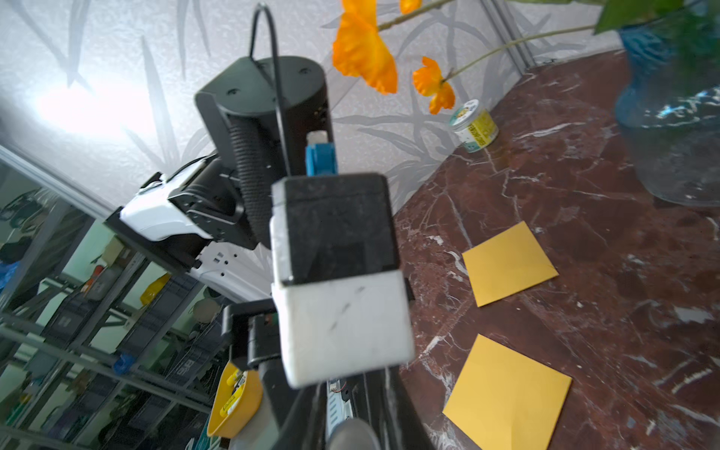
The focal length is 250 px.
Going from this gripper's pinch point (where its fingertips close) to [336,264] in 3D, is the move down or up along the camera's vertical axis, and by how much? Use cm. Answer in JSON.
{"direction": "up", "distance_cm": 4.2}

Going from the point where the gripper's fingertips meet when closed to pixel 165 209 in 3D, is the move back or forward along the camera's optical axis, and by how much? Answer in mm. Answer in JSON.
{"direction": "forward", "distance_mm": 144}

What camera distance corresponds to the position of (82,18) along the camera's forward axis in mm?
548

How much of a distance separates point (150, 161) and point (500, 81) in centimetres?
97.0

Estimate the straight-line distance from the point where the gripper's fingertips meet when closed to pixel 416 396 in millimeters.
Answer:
351

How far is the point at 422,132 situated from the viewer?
28.98 inches

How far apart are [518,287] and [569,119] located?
13.04 inches

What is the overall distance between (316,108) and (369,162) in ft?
2.06

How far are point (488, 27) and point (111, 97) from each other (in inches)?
37.70

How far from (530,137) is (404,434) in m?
0.61

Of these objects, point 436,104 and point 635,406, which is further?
point 436,104

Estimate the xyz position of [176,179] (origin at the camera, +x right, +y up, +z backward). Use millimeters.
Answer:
(-174, 43, -252)

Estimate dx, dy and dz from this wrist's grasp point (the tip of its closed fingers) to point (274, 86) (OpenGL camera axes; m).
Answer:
(-0.041, 0.119, -0.039)

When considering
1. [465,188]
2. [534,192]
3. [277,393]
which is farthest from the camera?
[465,188]

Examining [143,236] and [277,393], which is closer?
[277,393]

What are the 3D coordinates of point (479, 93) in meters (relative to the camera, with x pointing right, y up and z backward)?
(0.365, 0.353, -0.721)

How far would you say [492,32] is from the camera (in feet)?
2.21

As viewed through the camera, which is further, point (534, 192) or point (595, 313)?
point (534, 192)

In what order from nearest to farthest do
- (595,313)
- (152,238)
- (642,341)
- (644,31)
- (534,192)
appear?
1. (644,31)
2. (642,341)
3. (595,313)
4. (152,238)
5. (534,192)

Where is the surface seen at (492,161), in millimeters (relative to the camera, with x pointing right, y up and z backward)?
(314, 134, -560)

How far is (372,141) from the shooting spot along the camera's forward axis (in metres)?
0.73

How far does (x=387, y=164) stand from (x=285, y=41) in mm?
389

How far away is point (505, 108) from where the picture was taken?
0.64 meters

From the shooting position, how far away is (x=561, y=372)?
27.2 cm

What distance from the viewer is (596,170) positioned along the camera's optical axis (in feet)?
1.22

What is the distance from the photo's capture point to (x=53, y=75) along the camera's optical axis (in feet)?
1.89

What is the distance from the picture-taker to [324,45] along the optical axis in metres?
0.63
